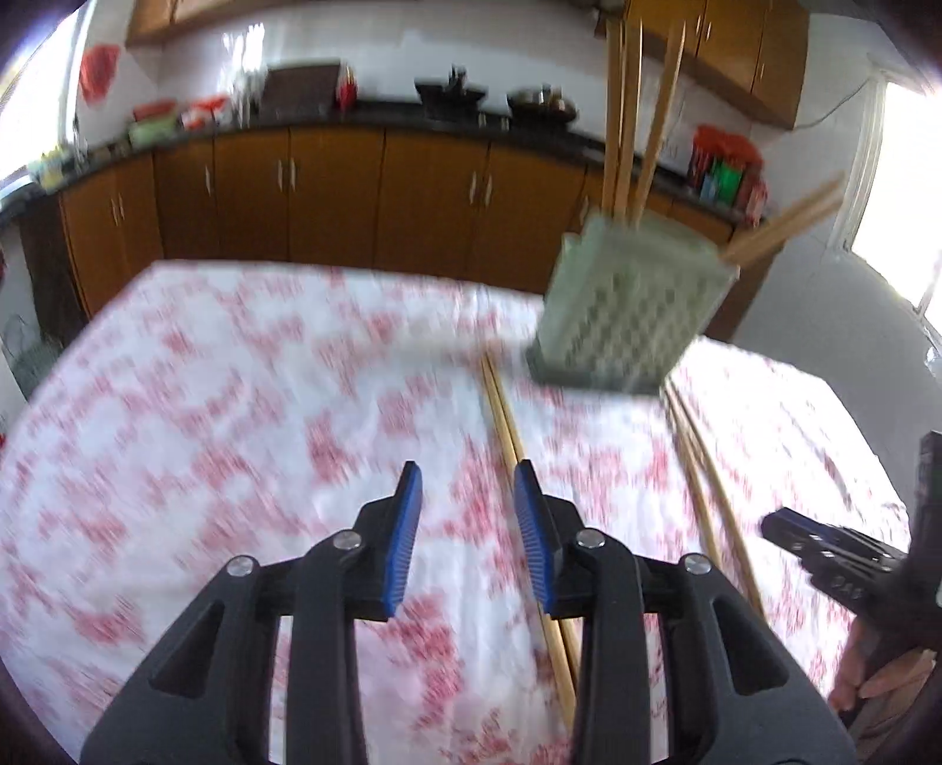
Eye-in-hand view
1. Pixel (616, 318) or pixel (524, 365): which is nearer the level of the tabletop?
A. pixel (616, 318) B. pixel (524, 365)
B.
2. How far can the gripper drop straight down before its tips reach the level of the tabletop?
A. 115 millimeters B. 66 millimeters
B.
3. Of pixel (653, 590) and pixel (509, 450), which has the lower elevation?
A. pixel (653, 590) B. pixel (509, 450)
B.
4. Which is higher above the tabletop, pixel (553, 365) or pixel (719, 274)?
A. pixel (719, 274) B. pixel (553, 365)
A.
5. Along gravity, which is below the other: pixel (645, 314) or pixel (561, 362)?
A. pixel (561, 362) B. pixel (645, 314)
A.
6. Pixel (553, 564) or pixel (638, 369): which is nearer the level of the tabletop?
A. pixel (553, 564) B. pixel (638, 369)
B.
